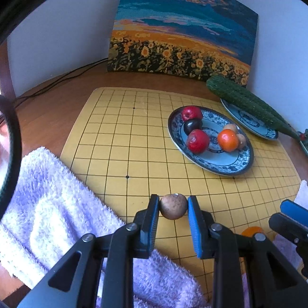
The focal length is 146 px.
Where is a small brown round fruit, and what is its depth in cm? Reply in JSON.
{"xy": [173, 205], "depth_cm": 10.9}
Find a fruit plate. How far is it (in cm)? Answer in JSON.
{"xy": [225, 167], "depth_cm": 19.3}
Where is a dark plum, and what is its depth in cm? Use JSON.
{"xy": [192, 125], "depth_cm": 19.6}
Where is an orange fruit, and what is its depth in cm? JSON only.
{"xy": [227, 140], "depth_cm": 19.6}
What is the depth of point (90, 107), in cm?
21.1
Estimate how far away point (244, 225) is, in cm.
15.1
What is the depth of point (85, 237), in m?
0.06
